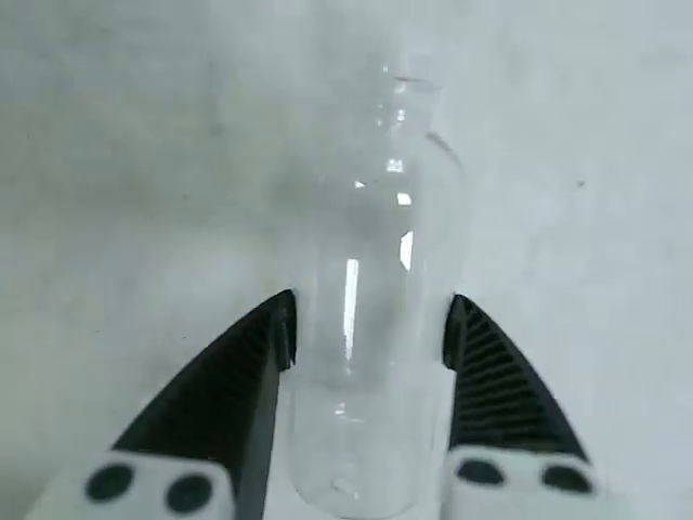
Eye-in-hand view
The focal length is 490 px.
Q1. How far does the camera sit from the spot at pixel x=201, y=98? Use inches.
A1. 5.4 inches or so.

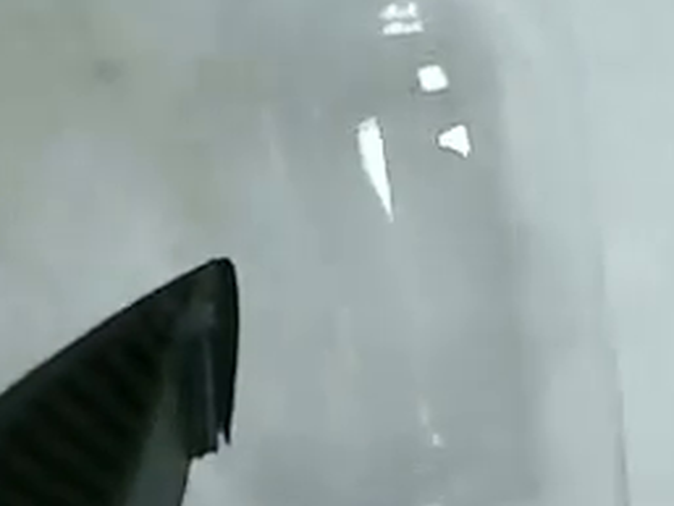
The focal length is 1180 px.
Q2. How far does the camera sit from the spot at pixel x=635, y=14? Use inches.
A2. 6.6 inches or so.

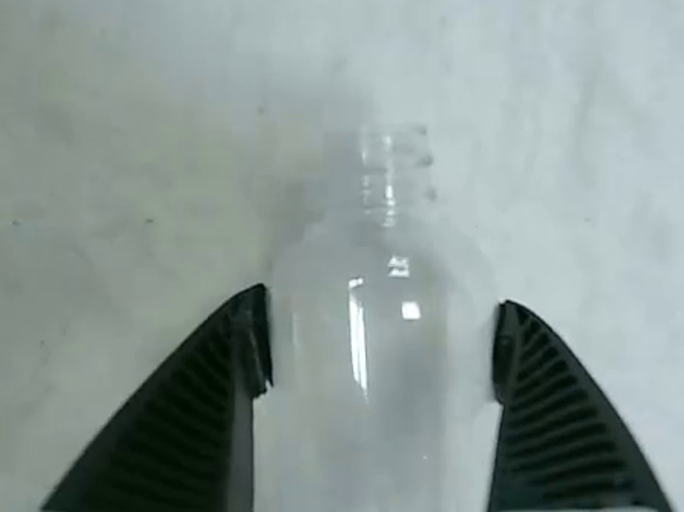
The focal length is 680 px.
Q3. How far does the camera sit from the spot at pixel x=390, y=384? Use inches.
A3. 6.0 inches or so.

